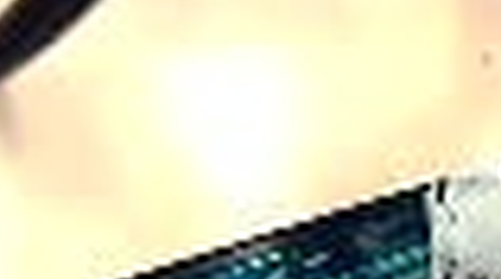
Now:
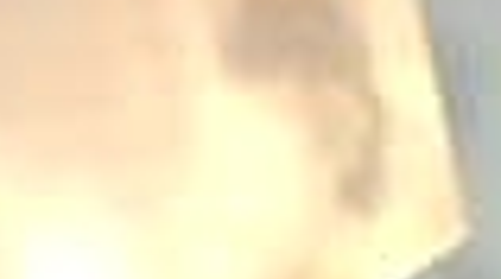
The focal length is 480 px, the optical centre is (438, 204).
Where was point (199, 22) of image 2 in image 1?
out of view
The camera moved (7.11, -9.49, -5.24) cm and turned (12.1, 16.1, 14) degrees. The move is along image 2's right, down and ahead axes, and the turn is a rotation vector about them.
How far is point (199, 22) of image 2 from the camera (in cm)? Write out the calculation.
Same point in image 1: out of view, so can't triangulate
Depth by eye ≈ 46.5 cm
